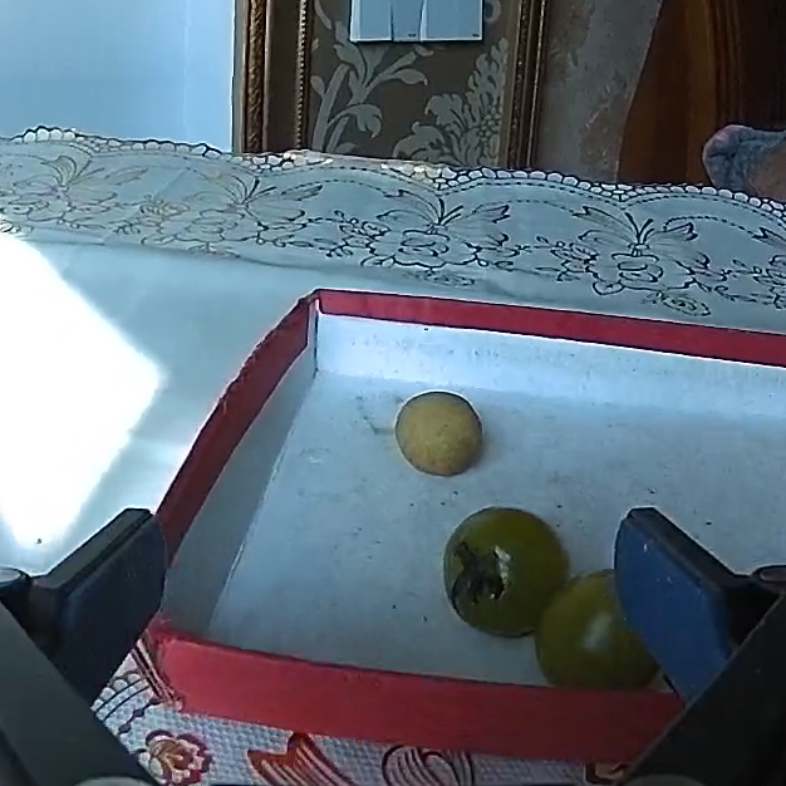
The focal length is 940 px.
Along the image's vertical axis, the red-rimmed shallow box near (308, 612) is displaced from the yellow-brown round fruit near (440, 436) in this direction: down.
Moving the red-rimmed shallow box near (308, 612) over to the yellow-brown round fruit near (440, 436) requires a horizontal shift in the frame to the right.
